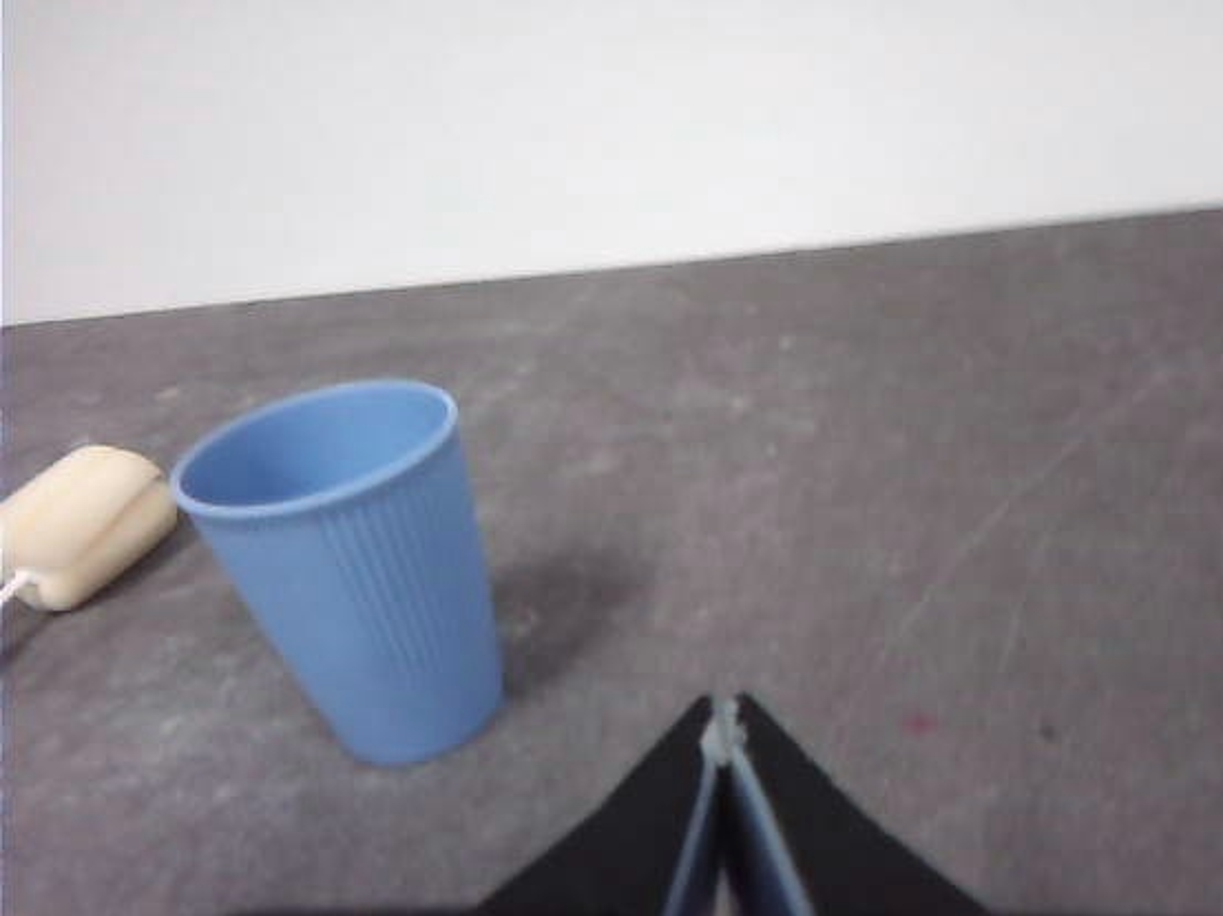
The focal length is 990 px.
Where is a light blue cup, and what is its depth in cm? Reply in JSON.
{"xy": [326, 498], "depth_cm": 26.1}
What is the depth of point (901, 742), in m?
0.300
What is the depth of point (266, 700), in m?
0.366
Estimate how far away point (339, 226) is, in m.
0.810
